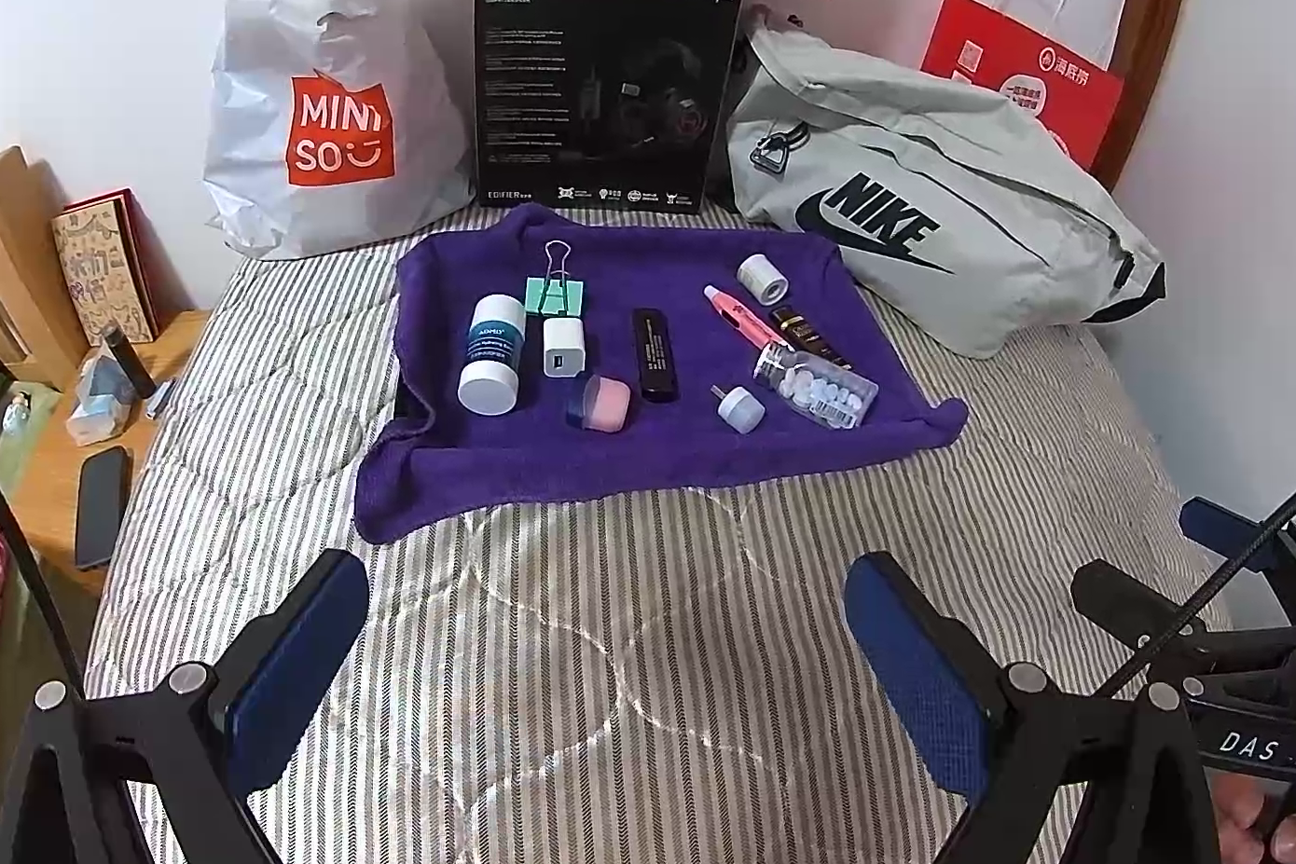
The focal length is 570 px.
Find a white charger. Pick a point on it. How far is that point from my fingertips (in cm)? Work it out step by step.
Where the fingertips would meet: at (606, 540), depth ≈ 13.1 cm
White charger: at (565, 347), depth ≈ 35.8 cm
Forward = object depth - fingertip depth = 35.8 - 13.1 = 22.7 cm
Right of the fingertips ≈ -2.6 cm
Down from the fingertips ≈ -6.3 cm
Straight-line distance = √(forward² + right² + down²) = √(22.7² + (-2.6)² + (-6.3)²) = 23.7 cm
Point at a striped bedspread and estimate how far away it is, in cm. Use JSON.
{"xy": [616, 724], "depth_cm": 24.1}
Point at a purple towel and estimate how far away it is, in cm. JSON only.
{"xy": [663, 463], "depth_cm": 31.2}
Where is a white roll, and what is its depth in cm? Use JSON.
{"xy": [763, 277], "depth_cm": 42.7}
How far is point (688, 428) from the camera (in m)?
0.356
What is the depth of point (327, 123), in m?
0.346
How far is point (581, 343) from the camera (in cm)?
36.1
